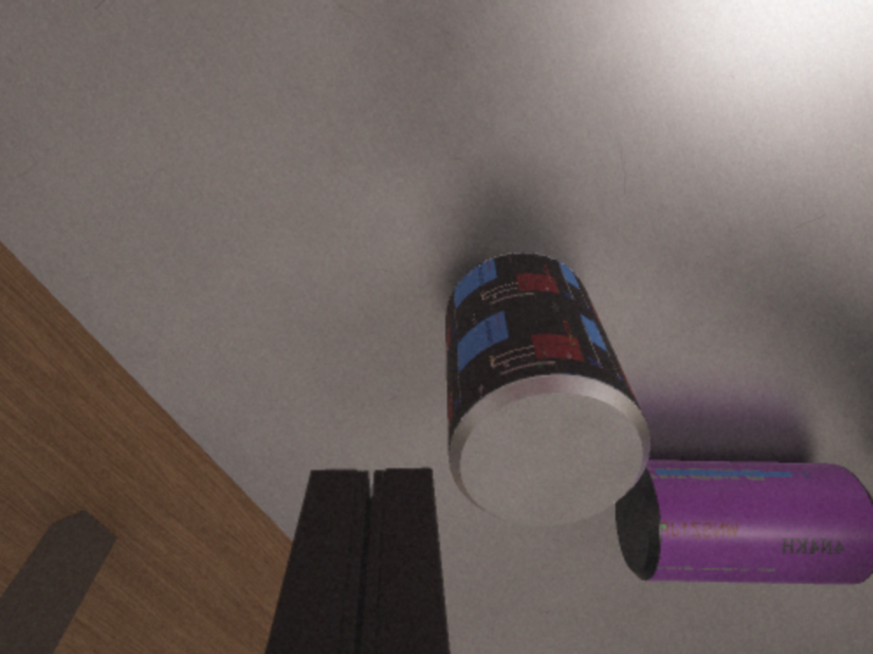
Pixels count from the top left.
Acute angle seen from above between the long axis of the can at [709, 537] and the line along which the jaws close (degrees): 1°
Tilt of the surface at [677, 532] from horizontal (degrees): 38°
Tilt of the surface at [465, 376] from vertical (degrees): 0°
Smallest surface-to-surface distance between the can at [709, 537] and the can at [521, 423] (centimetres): 7.5 cm
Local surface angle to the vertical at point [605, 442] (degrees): 90°
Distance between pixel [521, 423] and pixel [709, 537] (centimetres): 17.0 cm
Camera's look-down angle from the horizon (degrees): 59°
